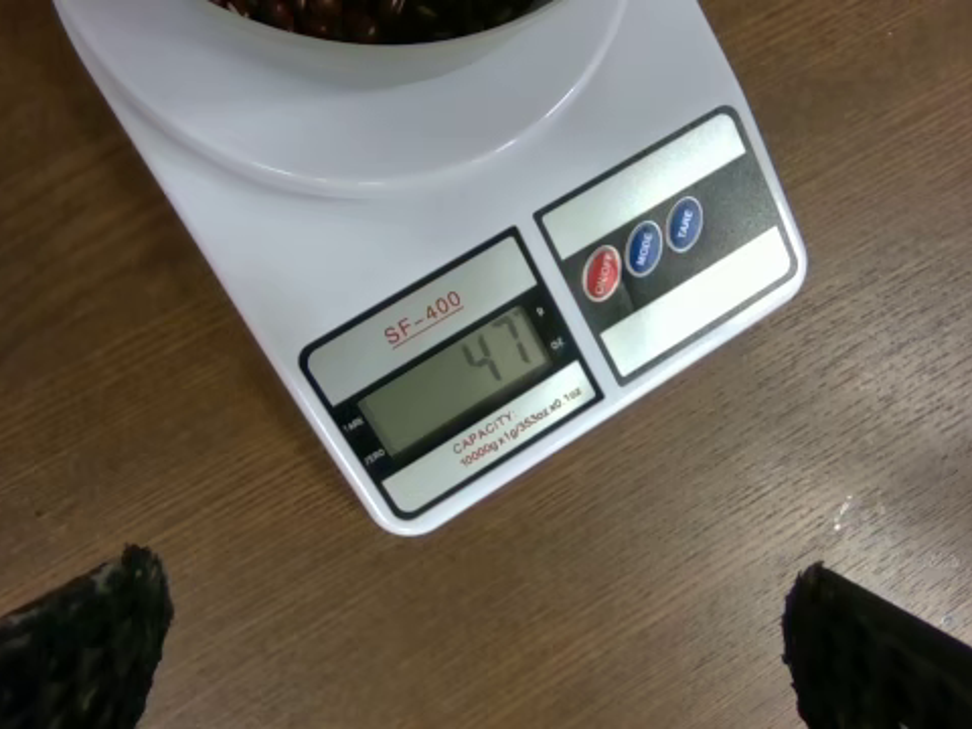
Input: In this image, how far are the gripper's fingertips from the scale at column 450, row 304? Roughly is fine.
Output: Something like 10 centimetres.
